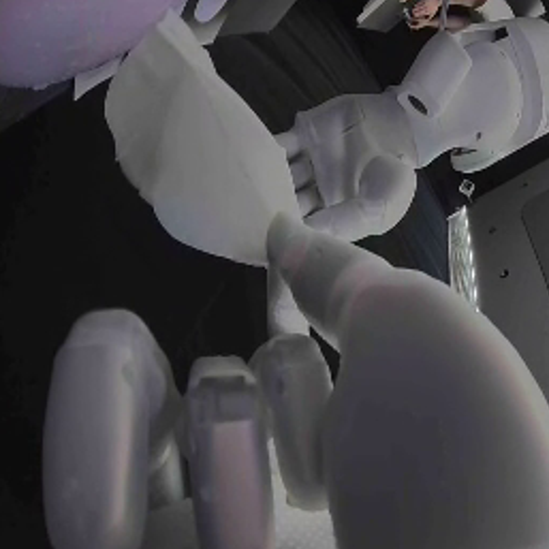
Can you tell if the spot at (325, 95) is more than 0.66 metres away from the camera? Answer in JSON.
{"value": true}
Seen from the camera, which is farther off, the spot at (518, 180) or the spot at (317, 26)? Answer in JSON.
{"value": "spot at (518, 180)"}
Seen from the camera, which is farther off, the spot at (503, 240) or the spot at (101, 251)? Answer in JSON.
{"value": "spot at (503, 240)"}
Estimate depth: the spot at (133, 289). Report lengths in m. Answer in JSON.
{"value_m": 0.53}
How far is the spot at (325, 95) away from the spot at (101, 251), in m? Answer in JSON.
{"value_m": 1.36}
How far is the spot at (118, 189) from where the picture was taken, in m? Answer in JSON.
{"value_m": 0.56}
